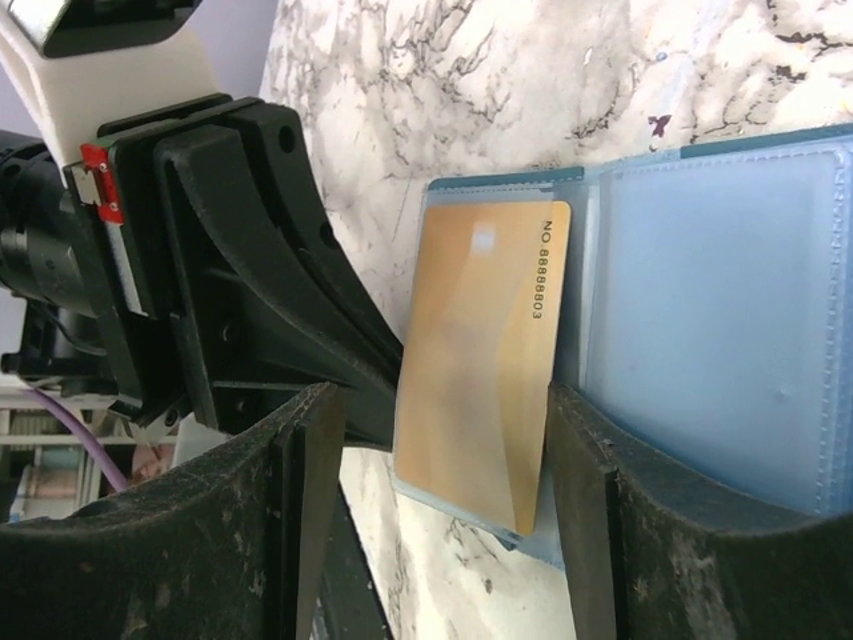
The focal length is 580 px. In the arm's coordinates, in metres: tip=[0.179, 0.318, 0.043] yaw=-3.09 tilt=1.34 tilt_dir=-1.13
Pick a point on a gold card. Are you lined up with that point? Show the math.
Gold card: at (479, 356)
Spot straight below the gripper: (479, 399)
Error right in the picture: about 0.002 m
Error up in the picture: about 0.012 m
Picture right, in the arm's axes = (cos(yaw), sin(yaw)) = (cos(-3.09), sin(-3.09)) = (-0.999, -0.052)
Picture up, in the arm's axes = (-sin(yaw), cos(yaw)) = (0.052, -0.999)
Move = error right * picture right + error up * picture up = 0.002 * (-0.999, -0.052) + 0.012 * (0.052, -0.999) = (-0.001, -0.012) m
Target = tip + move = (0.179, 0.318) + (-0.001, -0.012) = (0.178, 0.306) m
Length of the move = sqrt((-0.001)^2 + (-0.012)^2) = 0.012 m
Lined up (within 0.02 m)? 0.012 < 0.02, so yes
